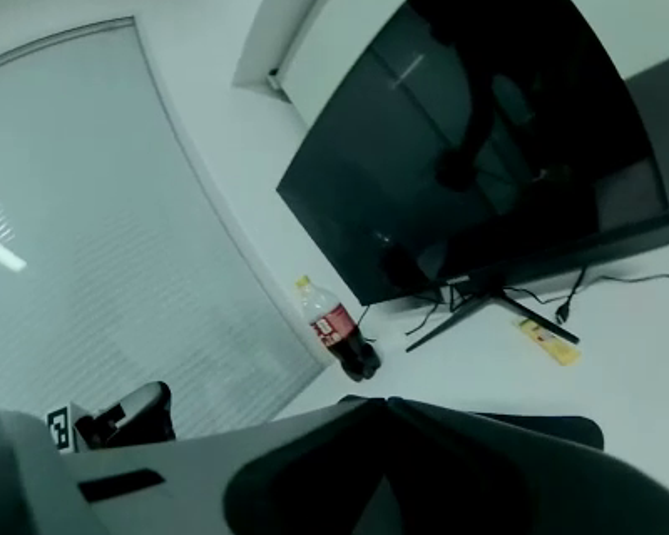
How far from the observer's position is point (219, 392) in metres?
0.564

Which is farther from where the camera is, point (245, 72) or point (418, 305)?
point (245, 72)

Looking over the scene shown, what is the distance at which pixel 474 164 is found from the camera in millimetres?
255

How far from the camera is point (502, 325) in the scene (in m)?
0.350

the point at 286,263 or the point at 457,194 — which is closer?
the point at 457,194

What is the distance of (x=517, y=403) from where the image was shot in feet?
0.701

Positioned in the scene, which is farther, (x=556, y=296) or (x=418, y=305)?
(x=418, y=305)

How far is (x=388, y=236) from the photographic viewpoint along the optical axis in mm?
421

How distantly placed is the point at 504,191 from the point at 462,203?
2.27 inches

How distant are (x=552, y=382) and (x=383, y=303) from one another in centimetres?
55.4

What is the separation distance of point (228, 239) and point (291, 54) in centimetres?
64.4

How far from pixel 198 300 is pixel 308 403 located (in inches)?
14.47

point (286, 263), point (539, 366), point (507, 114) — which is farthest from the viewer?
point (286, 263)

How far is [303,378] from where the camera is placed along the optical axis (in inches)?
26.33

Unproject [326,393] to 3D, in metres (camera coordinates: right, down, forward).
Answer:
(-0.026, 0.293, 0.554)

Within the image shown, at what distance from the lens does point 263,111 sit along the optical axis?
2.799 ft

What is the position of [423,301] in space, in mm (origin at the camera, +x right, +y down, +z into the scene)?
(234, 91, 627)

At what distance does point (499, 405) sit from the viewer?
0.231 metres

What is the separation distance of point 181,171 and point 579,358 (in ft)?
3.080

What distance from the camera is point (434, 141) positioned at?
0.274 metres

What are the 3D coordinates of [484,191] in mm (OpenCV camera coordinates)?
(178, -96, 264)

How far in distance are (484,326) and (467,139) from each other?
0.314 metres

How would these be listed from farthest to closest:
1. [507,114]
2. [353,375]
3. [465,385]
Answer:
[353,375], [465,385], [507,114]
